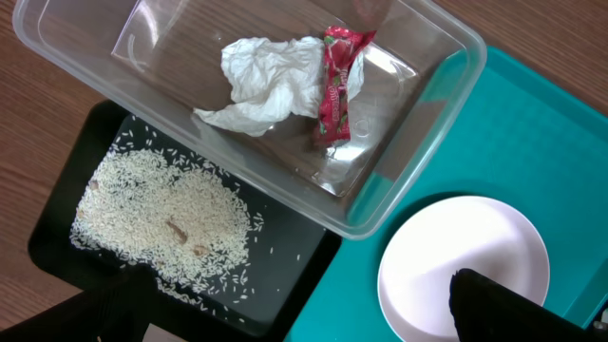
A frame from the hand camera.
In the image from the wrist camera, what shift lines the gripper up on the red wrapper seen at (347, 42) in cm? 4.1 cm right / 5.4 cm up
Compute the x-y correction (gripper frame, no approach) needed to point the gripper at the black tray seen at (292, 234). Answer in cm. 1.5 cm left / 14.0 cm down
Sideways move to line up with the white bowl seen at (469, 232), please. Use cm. 18.2 cm right
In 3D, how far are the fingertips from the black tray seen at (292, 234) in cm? 25.0 cm
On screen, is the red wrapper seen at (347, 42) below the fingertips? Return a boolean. false
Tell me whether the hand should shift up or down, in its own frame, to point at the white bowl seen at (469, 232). down
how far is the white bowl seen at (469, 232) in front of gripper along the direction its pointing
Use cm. 20.6 cm
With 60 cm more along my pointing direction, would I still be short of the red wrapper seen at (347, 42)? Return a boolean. false
